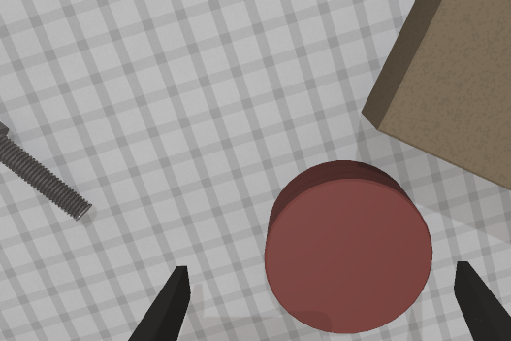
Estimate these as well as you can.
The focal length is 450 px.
how much further does the gripper need to advance to be level with the box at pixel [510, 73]
Answer in mm. Answer in JSON.
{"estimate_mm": 13}

Sideways and up-down adjustment to point the claw at the box? Answer in mm. Answer in JSON. Use signs: + is right and down.
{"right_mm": 54, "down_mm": -61}

The bolt: how far in front of the fingers, along the direction the hand points? Answer in mm. Answer in JSON.
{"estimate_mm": 27}

To reach the cylinder, how far do I go left or right, up or down, forward or back? Answer in mm. Answer in JSON. Use signs: + is right and down and forward.
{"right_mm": 9, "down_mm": -2, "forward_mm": 12}

Which way is the bolt from the gripper, left or right? Answer in JSON.
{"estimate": "left"}

what correction lines the end effector up with the spot at pixel [421, 25]? horizontal and vertical
Answer in mm. Answer in JSON. Positive means right and down.
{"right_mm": 30, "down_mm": -73}

depth of the spot at pixel [421, 25]
Answer in mm. Answer in JSON.
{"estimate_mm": 133}

